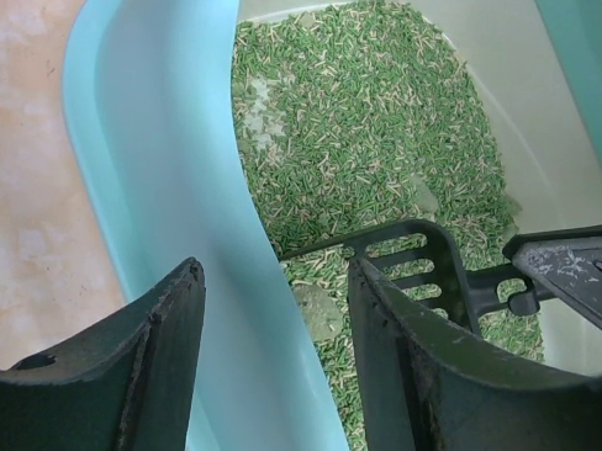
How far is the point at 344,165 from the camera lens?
340mm

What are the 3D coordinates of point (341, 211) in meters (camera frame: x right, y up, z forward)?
(0.027, 0.010, 0.336)

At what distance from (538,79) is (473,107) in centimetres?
5.0

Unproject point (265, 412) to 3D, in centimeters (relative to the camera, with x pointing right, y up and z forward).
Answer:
(-1.3, -6.6, 17.1)

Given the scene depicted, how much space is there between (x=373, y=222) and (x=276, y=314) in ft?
0.650

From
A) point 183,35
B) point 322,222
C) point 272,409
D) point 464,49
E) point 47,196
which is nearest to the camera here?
point 183,35

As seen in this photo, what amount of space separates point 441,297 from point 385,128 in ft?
0.466

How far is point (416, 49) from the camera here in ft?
1.218

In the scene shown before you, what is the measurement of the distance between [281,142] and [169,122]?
0.174 metres

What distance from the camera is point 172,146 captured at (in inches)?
6.42

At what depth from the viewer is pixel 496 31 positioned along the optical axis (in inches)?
14.16

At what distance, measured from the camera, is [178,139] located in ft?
0.518

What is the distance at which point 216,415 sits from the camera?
0.204m

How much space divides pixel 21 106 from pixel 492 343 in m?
0.371

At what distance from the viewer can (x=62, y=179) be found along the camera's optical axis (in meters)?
0.269

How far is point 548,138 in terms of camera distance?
1.215ft

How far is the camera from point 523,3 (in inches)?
13.13

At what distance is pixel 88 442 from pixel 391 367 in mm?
57

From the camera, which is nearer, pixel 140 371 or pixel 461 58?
pixel 140 371

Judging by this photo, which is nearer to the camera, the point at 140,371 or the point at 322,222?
the point at 140,371

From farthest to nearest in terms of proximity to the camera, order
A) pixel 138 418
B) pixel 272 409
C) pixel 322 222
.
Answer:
pixel 322 222
pixel 272 409
pixel 138 418

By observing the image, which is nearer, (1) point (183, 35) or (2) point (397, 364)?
(2) point (397, 364)

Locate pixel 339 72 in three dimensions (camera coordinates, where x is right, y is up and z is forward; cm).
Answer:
(2.8, 11.1, 34.6)
